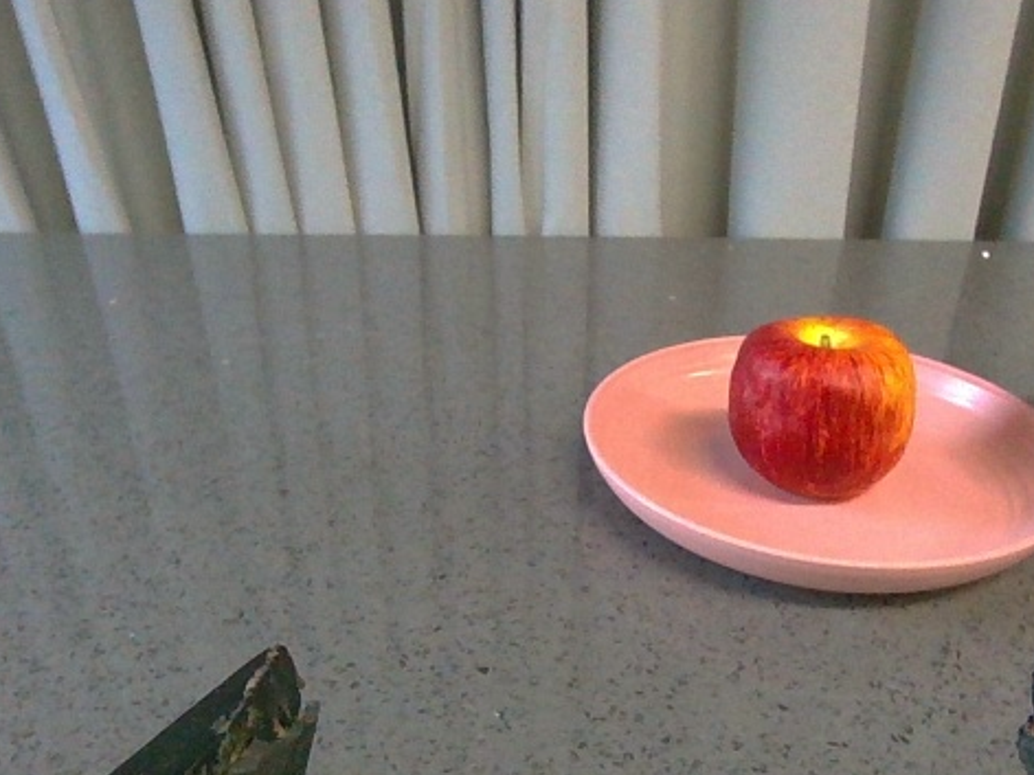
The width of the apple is 67 mm.
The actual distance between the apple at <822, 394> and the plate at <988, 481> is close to 101 mm.
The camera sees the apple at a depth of 312 mm.
